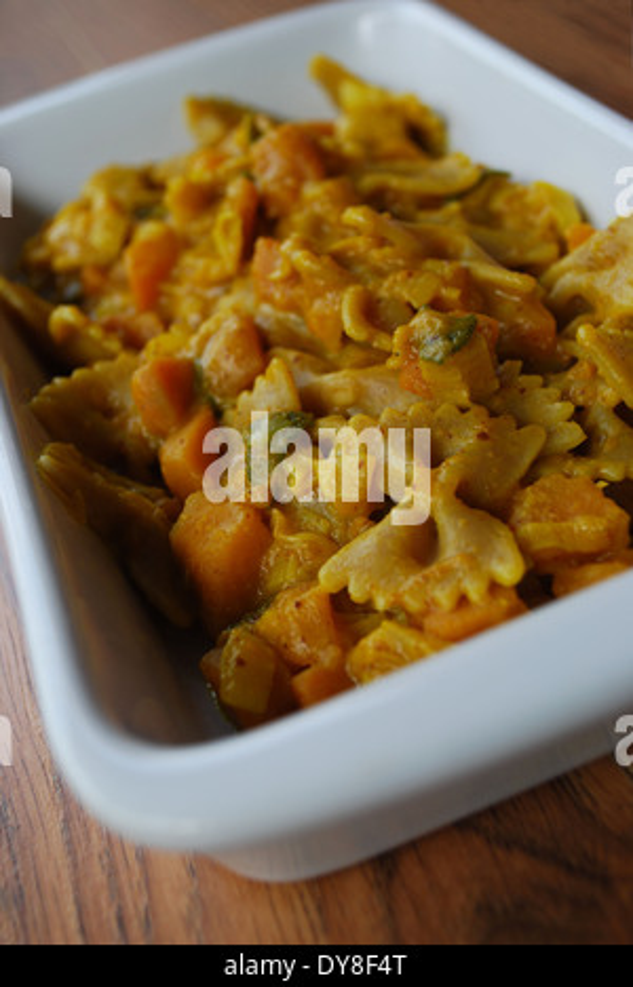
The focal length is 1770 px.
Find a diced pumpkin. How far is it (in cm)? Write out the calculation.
Location: (222, 557)
Edge pixels: (203, 494), (231, 623)
Apparent size = √((231 - 203)² + (623 - 494)²) = 132 px
True size ≈ 2.3 cm
Distance = focal length × true size / apparent size = 1770 × 2.3 / 132 = 30.8 cm
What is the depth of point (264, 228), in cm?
38.1
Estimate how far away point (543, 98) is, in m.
0.37
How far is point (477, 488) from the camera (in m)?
0.29
